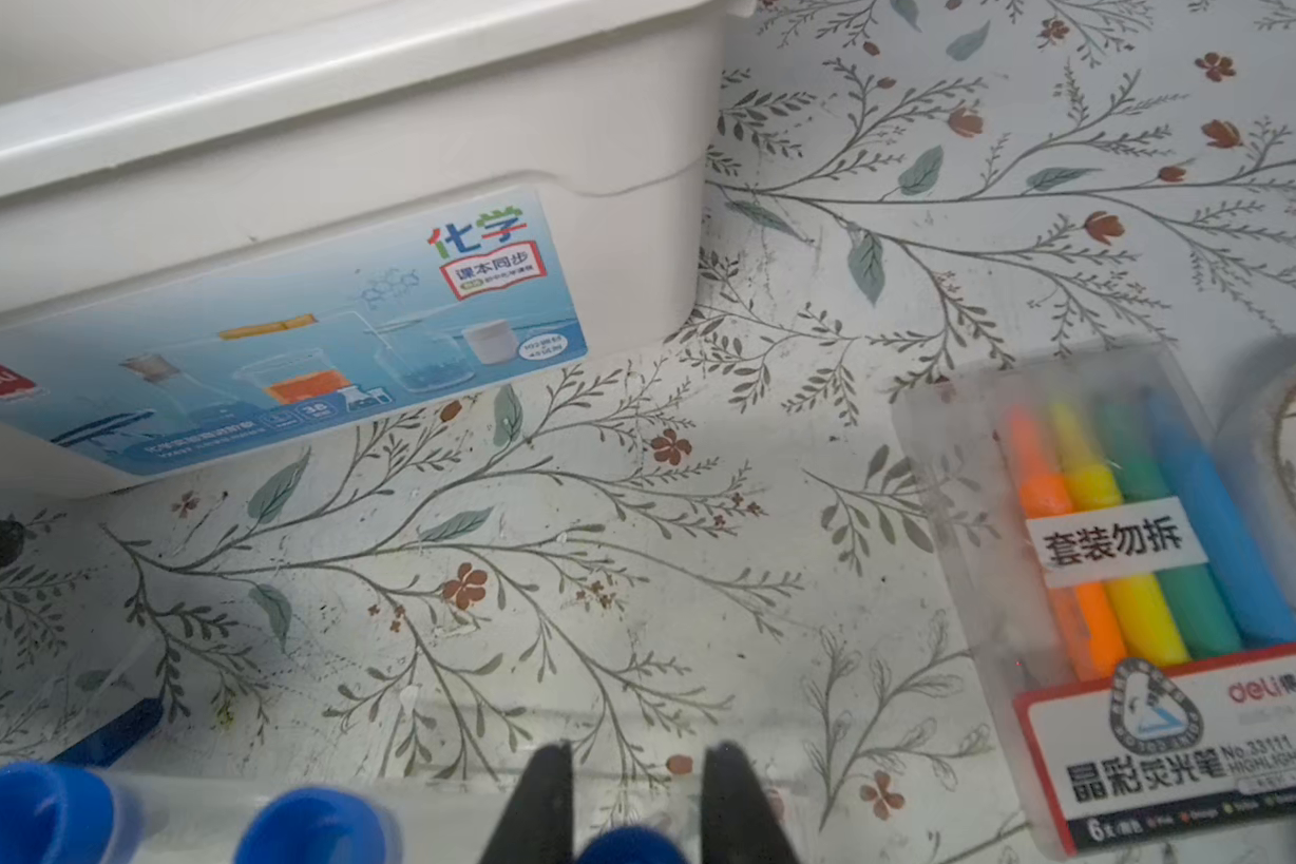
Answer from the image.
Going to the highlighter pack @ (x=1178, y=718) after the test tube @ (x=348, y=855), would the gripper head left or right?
right

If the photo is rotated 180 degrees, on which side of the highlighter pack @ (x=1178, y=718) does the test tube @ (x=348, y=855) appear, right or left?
right

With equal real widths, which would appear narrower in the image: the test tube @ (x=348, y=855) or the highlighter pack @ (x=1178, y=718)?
the highlighter pack

